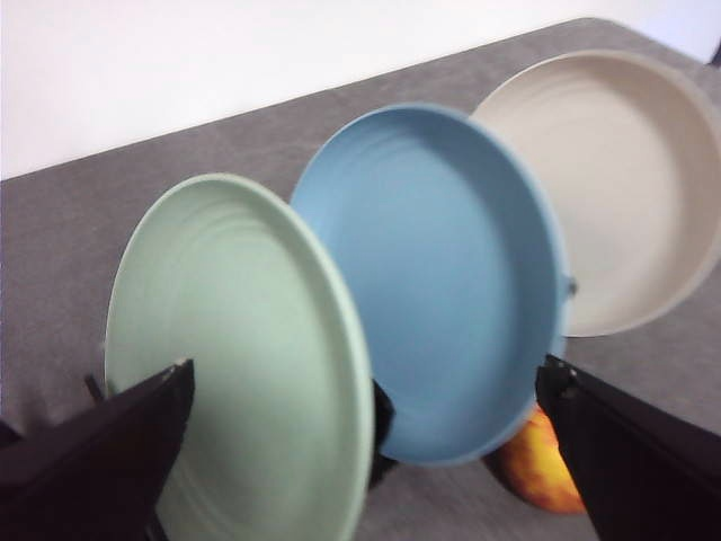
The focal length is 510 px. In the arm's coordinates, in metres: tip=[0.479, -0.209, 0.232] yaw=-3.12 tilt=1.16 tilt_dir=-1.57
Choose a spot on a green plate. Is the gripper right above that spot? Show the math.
Green plate: pixel (231, 360)
Spot straight below the gripper: (356, 507)
Offset right in the picture ≈ -0.062 m
Offset up in the picture ≈ 0.075 m
Picture right, in the arm's axes = (cos(yaw), sin(yaw)) = (cos(-3.12), sin(-3.12)) = (-1.000, -0.022)
Picture up, in the arm's axes = (-sin(yaw), cos(yaw)) = (0.022, -1.000)
Move = offset right * picture right + offset up * picture up = -0.062 * (-1.000, -0.022) + 0.075 * (0.022, -1.000) = (0.064, -0.074) m
New position = tip + move = (0.479, -0.209) + (0.064, -0.074) = (0.543, -0.283) m
Distance to move = sqrt(0.064^2 + (-0.074)^2) = 0.098 m
Lined up (within 0.02 m)? 0.098 >= 0.02, so no
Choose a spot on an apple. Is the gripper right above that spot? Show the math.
Apple: pixel (540, 468)
Spot straight below the gripper: (356, 507)
Offset right in the picture ≈ 0.105 m
Offset up in the picture ≈ 0.054 m
Picture right, in the arm's axes = (cos(yaw), sin(yaw)) = (cos(-3.12), sin(-3.12)) = (-1.000, -0.022)
Picture up, in the arm's axes = (-sin(yaw), cos(yaw)) = (0.022, -1.000)
Move = offset right * picture right + offset up * picture up = 0.105 * (-1.000, -0.022) + 0.054 * (0.022, -1.000) = (-0.104, -0.056) m
New position = tip + move = (0.479, -0.209) + (-0.104, -0.056) = (0.375, -0.265) m
Distance to move = sqrt((-0.104)^2 + (-0.056)^2) = 0.118 m
Lined up (within 0.02 m)? 0.118 >= 0.02, so no
